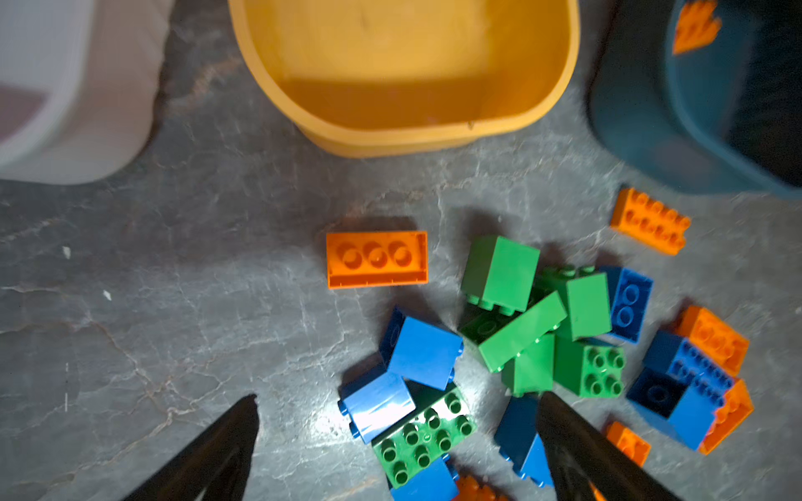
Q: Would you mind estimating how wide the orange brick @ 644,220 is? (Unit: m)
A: About 0.03 m, judging by the image.
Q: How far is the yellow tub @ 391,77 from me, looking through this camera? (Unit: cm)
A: Estimated at 19 cm.
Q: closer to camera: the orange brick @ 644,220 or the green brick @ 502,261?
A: The green brick is closest.
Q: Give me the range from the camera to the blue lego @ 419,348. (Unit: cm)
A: 17 cm from the camera.
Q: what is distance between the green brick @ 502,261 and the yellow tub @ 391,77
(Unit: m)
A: Around 0.13 m, point to point.
